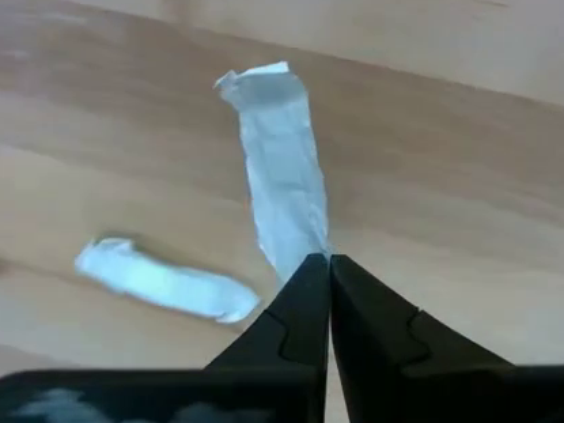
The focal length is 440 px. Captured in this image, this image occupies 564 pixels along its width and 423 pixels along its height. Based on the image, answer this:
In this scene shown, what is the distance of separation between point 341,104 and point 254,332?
60 millimetres

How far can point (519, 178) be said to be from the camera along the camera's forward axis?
10.6cm

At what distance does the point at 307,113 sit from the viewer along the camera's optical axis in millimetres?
107

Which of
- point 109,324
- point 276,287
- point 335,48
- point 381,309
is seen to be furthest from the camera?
point 109,324

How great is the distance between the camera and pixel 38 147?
129 mm

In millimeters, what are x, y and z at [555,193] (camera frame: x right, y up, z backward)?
(67, 4, -106)

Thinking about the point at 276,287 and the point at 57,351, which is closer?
the point at 276,287

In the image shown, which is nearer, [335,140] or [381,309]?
[381,309]

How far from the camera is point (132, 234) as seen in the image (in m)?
0.138

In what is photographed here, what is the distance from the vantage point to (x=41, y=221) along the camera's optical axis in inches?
5.59

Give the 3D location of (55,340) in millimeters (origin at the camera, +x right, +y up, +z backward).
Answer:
(-86, -49, -171)

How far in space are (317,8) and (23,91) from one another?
82 millimetres

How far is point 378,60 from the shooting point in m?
0.099

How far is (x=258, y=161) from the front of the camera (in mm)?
116

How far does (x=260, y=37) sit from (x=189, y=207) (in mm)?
52

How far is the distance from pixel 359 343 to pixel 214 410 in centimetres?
5.1

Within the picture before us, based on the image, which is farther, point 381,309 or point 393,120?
point 393,120

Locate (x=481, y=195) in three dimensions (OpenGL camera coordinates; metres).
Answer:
(0.050, 0.004, -0.109)

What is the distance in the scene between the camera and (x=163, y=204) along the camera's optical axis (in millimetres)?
130

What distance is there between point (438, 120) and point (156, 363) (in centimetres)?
13.1

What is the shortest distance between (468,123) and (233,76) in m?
0.057

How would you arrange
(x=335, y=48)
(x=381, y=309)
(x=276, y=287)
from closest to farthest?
(x=381, y=309), (x=335, y=48), (x=276, y=287)

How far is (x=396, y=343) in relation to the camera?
66 mm
